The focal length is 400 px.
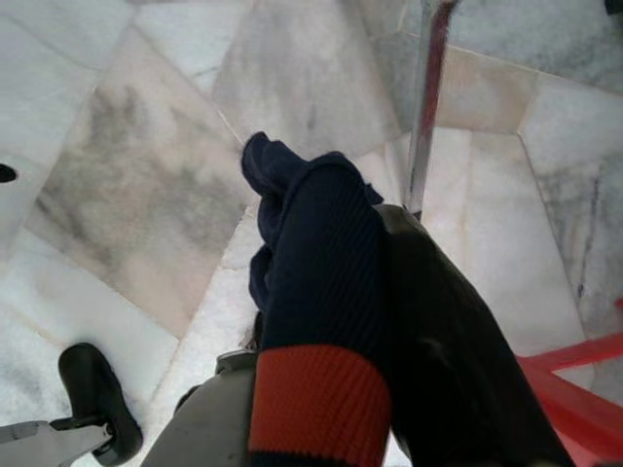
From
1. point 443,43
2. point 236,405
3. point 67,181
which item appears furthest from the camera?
point 67,181

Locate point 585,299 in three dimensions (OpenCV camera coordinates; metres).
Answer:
(0.465, 0.121, 0.667)

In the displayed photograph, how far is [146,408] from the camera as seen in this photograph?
0.622m

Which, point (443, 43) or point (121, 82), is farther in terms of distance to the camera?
point (121, 82)

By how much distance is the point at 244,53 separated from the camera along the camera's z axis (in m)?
0.656

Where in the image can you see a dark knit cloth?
(321,282)

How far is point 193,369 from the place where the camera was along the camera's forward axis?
627mm

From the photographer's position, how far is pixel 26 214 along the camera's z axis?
0.629m

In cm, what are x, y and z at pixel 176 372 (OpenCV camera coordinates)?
(-22.0, 23.1, 62.6)

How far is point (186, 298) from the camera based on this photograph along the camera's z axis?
2.071ft

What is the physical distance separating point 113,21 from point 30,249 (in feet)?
1.314

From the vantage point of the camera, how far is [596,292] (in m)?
0.668

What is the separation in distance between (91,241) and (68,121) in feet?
0.668

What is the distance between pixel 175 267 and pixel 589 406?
581 mm

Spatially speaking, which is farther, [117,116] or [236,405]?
[117,116]

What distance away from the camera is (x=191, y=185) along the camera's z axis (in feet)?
2.103

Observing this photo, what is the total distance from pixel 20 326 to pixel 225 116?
0.471m

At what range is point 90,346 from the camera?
0.615 meters
